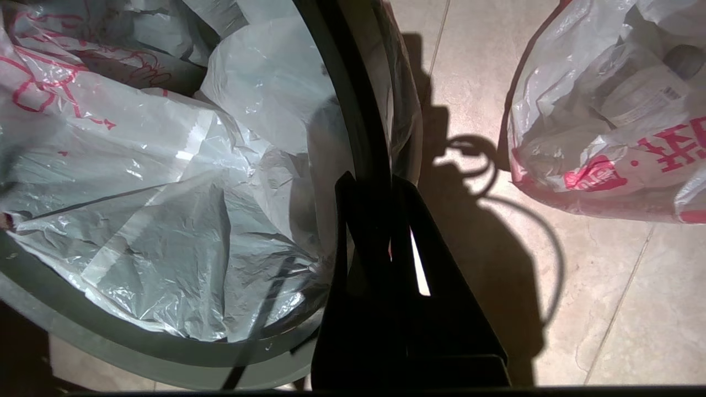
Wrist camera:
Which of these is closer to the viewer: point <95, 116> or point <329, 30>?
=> point <329, 30>
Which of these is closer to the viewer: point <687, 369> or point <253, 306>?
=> point <253, 306>
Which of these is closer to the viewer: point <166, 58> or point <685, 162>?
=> point <685, 162>
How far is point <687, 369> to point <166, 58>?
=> 662 millimeters
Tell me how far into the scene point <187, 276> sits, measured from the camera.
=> Point <187, 276> sits about 196 millimeters away.
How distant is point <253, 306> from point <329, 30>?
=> ~145 millimeters
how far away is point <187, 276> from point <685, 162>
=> Straight line: 281 millimeters.
